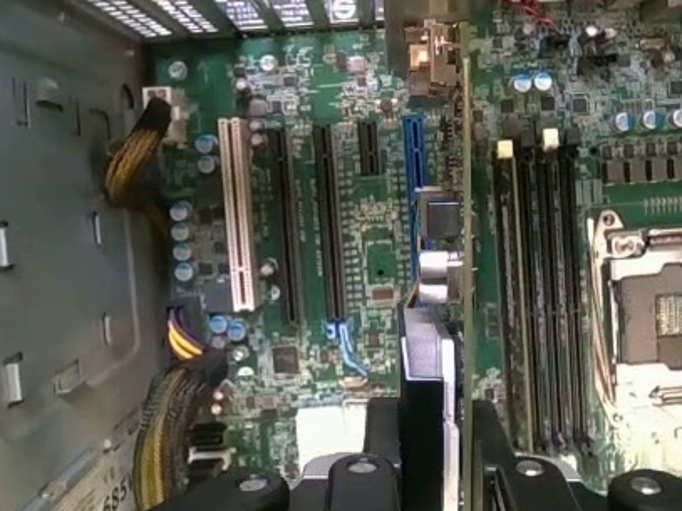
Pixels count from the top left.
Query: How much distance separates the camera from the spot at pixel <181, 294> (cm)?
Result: Around 30.8 cm.
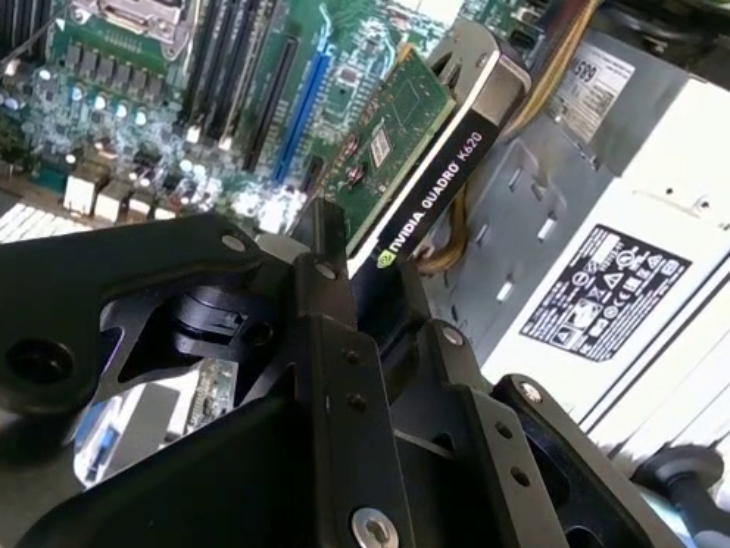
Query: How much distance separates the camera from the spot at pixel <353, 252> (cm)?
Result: Around 14.3 cm.
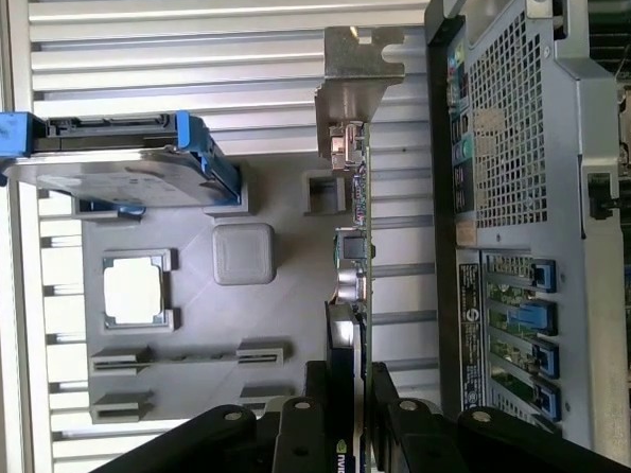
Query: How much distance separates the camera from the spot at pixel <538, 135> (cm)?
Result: Around 20.6 cm.
